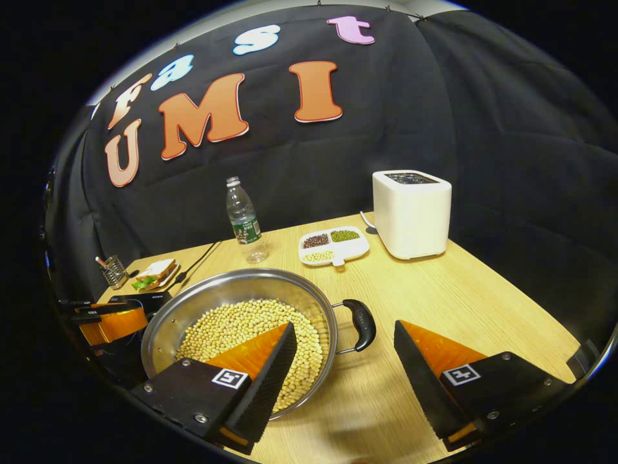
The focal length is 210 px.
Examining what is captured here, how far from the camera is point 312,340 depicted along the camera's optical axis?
227mm

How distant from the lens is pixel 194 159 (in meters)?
0.650

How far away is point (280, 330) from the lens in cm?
13.3

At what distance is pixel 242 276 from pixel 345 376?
0.756 ft

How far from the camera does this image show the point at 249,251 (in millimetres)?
499

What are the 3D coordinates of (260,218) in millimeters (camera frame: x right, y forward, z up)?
(-188, 778, 60)

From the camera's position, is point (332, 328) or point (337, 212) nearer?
point (332, 328)

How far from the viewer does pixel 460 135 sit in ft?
1.983

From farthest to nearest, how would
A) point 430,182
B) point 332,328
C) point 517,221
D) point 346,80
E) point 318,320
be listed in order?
point 346,80 > point 517,221 > point 430,182 > point 318,320 > point 332,328

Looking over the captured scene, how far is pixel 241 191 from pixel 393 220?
339mm

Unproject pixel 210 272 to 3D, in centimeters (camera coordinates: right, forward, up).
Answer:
(-27.0, 50.2, -11.8)

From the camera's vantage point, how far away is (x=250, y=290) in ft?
1.064

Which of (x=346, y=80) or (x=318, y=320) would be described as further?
(x=346, y=80)

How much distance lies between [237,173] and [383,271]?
2.038 feet

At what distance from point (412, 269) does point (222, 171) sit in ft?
2.313

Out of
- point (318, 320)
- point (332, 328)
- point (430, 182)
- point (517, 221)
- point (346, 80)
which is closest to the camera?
point (332, 328)

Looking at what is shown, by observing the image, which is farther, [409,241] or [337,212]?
[337,212]

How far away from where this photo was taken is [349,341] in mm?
236

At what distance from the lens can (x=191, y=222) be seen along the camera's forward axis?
75.0 cm

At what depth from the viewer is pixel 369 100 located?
61.0cm

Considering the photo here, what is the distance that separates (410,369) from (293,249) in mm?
466

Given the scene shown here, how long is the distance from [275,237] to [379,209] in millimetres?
341

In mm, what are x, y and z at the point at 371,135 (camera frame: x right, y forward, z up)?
(217, 671, 412)
